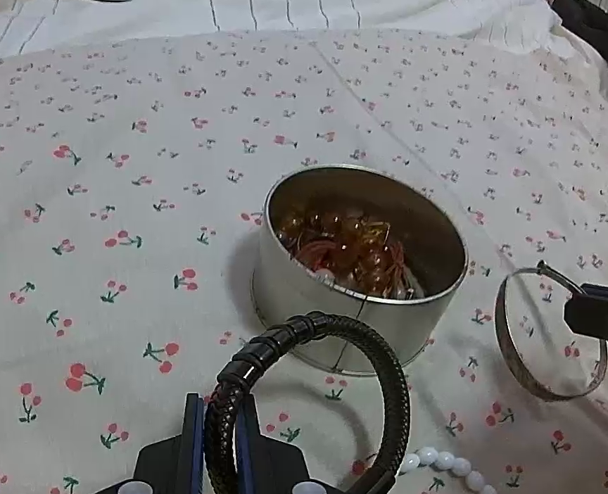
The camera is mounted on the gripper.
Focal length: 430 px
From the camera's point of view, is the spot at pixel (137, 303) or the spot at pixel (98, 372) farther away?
spot at pixel (137, 303)

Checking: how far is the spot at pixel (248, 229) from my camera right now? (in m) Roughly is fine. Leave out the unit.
0.24

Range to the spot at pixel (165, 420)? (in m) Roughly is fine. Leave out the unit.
0.16

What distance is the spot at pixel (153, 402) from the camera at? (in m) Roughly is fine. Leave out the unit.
0.16

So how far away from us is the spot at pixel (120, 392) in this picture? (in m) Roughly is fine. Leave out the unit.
0.16

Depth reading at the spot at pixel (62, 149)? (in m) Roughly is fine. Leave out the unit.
0.25

